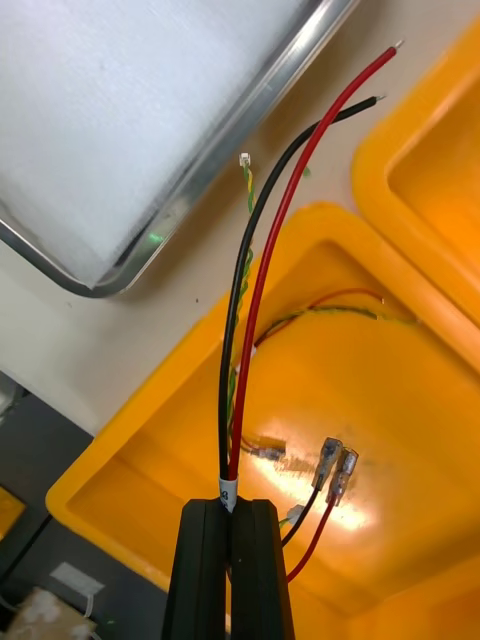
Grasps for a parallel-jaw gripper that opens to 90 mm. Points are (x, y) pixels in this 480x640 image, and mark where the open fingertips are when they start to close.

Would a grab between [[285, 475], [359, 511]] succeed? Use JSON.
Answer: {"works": true}

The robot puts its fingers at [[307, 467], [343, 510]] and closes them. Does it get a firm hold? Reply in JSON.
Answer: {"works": false, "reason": "slips"}

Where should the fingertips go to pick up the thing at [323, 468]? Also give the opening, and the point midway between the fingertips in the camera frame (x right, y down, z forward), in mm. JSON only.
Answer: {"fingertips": [[297, 486], [351, 503]], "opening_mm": 46, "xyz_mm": [77, 145, 325]}

